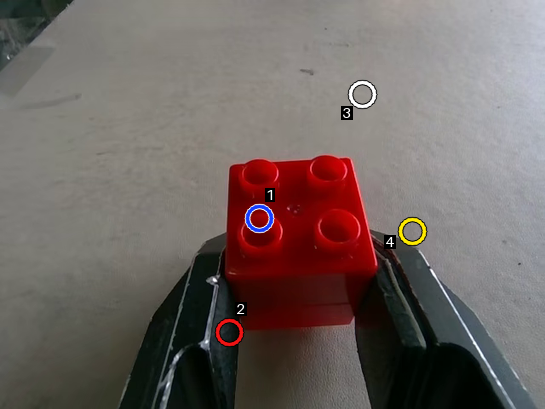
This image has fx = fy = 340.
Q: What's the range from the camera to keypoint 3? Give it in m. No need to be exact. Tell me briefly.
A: About 0.17 m.
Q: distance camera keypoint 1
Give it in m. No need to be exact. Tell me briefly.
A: Estimated at 0.07 m.
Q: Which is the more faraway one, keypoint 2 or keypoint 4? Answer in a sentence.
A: It's keypoint 4.
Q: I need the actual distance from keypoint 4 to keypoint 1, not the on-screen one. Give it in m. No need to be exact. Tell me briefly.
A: 0.07 m or so.
